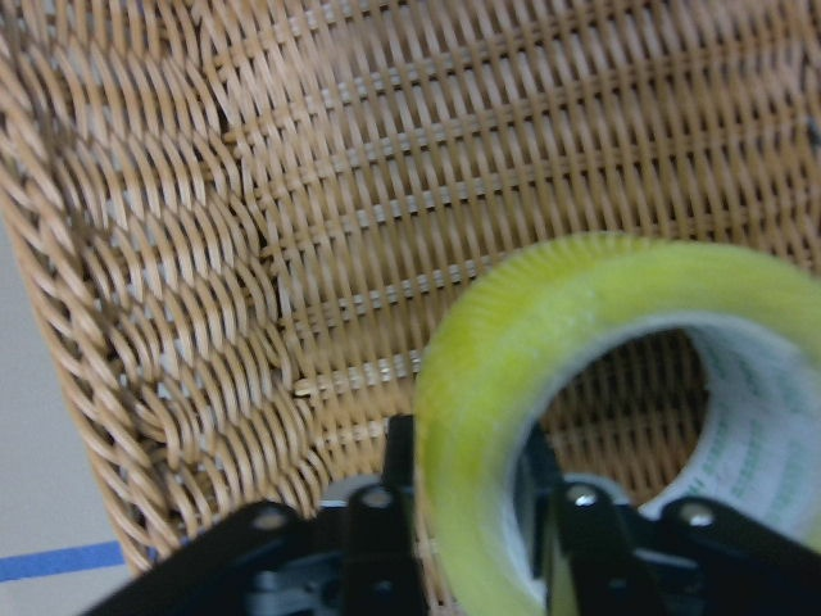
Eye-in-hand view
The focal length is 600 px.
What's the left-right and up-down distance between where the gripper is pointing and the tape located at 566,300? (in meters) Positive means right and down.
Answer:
[+0.023, -0.043]
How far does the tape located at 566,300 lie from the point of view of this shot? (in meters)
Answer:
0.141
